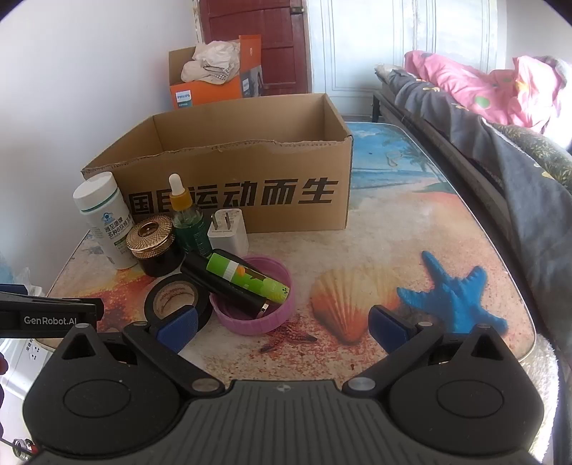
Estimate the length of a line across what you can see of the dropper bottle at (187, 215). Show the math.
Physical size ≈ 3.0 cm
Endpoints: (172, 219), (202, 212)
Apparent size = √((202 - 172)² + (219 - 212)²) = 31 px
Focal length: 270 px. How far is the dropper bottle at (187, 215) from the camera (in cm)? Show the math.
Distance from the camera = focal length × physical size / apparent size = 270 × 3.0 / 31 = 26.1 cm
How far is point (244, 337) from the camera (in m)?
0.207
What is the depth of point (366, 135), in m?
0.514
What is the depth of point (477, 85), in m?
0.564
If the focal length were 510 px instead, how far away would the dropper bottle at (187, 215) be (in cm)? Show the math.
Distance from the camera = focal length × physical size / apparent size = 510 × 3.0 / 31 = 49.4 cm
